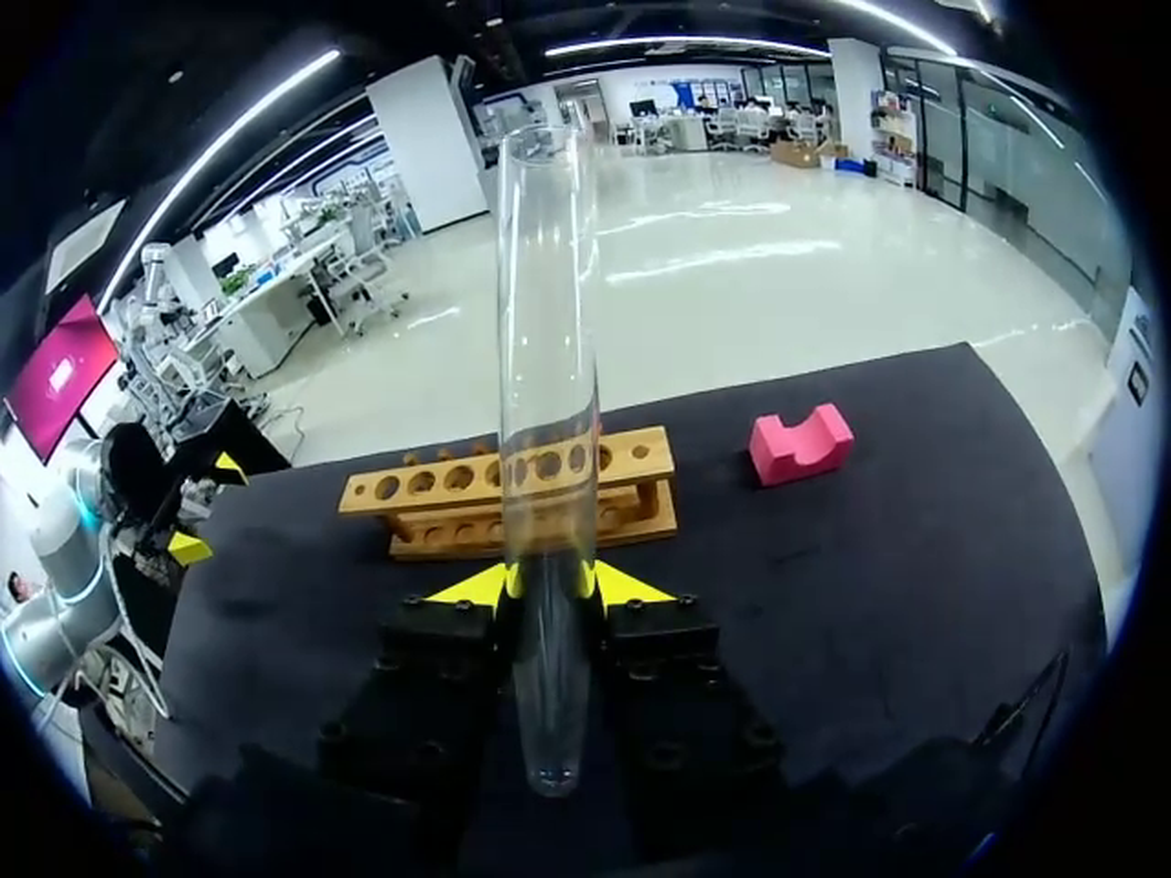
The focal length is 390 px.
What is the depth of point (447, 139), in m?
3.639
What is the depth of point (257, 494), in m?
0.418
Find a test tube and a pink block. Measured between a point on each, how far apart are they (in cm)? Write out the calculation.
Test tube: at (546, 214), depth ≈ 9.8 cm
Pink block: at (807, 449), depth ≈ 26.3 cm
Difference in the image plane ≈ 21.4 cm
Depth difference = 26.3 − 9.8 = 16.5 cm
Total distance = √(difference in the image plane² + depth difference²) = √(21.4² + 16.5²) = 27.0 cm
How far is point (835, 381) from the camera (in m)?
0.331
